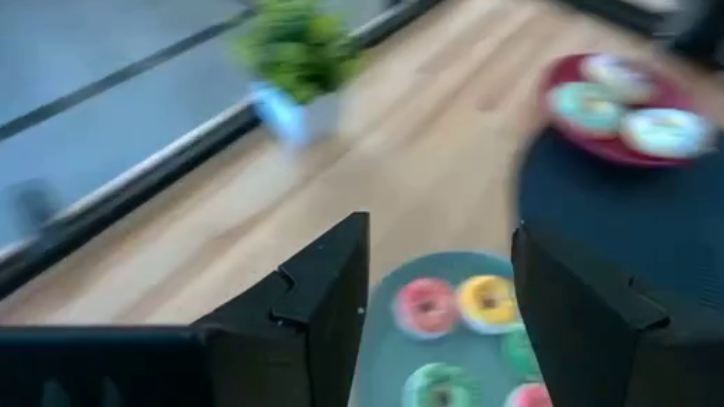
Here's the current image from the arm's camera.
Prompt: When adding a border on one side to centre the yellow donut at (486, 302), which side gets the border, right or left?
[1] left
[2] right
Response: 2

Prompt: Would a block dropped immediately to the image-left of the cream donut at (665, 133) crowd the space between the cream donut at (665, 133) and the yellow donut at (486, 302)?
[1] yes
[2] no
Response: 1

Prompt: If you widened the canvas to add room next to the pink donut at (424, 310) on the side away from the cream donut at (665, 133), which edge would you extend, right or left?
[1] right
[2] left
Response: 2

